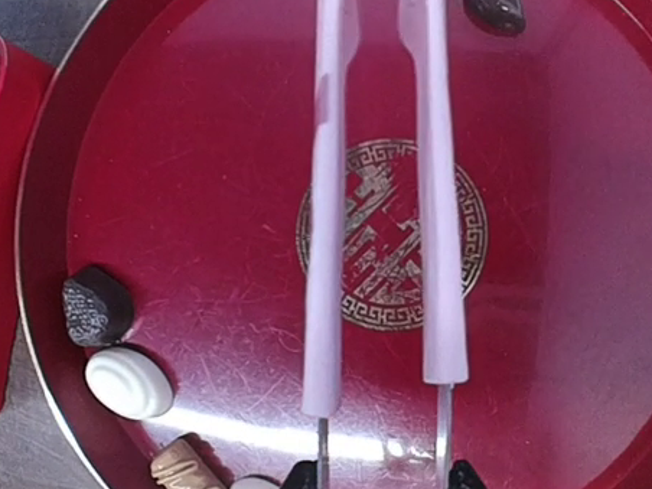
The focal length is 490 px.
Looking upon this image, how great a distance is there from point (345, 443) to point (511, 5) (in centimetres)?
18.0

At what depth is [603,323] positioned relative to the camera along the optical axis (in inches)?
6.45

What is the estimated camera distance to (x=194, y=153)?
0.19 m

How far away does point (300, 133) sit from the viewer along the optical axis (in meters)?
0.18

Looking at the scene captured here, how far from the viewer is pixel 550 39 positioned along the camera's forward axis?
16.9 centimetres

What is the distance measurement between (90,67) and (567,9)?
202 millimetres

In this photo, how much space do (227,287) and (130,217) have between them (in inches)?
2.04

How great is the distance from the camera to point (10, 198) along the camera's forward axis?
0.18 metres

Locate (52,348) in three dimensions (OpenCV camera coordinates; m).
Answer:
(-0.114, 0.044, 0.179)

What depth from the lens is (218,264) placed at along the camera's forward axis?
187mm

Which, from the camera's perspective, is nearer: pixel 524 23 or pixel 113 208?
pixel 524 23

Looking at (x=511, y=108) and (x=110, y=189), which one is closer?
(x=511, y=108)

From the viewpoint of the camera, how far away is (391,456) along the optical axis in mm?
176

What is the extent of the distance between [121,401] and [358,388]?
3.76 inches

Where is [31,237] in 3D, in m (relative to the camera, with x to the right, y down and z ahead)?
(-0.124, -0.002, 0.180)

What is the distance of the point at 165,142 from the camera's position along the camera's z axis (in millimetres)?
192

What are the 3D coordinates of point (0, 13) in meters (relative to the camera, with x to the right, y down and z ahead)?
(-0.188, -0.126, 0.214)

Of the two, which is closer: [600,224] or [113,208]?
[600,224]

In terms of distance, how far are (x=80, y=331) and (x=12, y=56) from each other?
0.367ft

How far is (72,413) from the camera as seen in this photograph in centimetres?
17.4

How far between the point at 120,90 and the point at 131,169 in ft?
0.12
